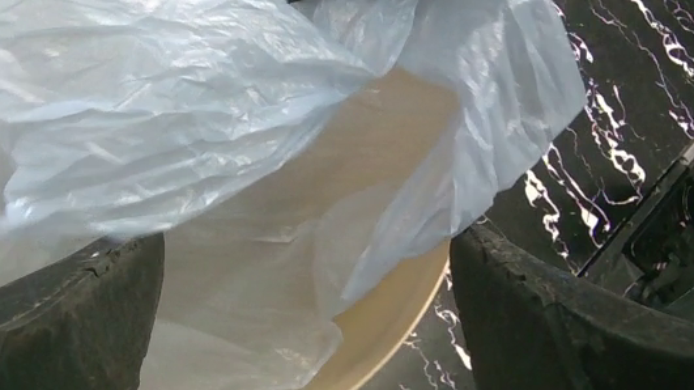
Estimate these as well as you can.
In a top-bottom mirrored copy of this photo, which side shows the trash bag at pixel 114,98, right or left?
left

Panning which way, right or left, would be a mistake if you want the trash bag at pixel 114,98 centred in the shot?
right

